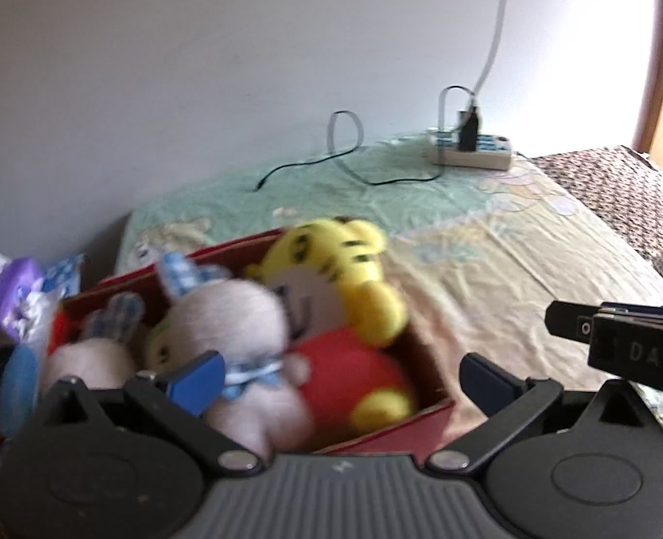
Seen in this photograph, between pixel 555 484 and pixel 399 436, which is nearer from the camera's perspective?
pixel 555 484

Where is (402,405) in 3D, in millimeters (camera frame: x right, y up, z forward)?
(40, -78, 194)

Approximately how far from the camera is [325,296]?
24.2 cm

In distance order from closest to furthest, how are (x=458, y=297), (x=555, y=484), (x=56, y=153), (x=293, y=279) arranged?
1. (x=555, y=484)
2. (x=293, y=279)
3. (x=458, y=297)
4. (x=56, y=153)

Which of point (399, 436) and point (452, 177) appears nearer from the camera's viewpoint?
point (399, 436)

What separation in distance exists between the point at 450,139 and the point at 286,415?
1.911 feet

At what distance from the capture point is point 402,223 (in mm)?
512

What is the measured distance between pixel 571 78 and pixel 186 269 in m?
1.04

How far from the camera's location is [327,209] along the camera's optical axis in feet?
1.82

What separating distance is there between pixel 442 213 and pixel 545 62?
597mm

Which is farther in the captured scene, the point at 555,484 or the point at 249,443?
the point at 249,443

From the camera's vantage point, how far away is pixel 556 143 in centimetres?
86.5

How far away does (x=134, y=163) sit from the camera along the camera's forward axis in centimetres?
57.9

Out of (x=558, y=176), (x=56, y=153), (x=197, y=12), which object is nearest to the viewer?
(x=197, y=12)

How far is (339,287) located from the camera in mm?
239

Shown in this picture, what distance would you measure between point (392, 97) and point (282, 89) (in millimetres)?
223

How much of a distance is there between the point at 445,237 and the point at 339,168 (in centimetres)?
26.0

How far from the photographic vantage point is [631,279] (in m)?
0.38

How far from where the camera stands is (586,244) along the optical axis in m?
0.44

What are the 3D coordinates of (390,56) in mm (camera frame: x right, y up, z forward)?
(110, 409, 601)

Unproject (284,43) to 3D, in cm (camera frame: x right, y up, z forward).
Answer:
(-8.5, 38.9, 53.4)

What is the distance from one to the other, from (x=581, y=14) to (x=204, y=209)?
1046mm

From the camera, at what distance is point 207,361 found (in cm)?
12.0
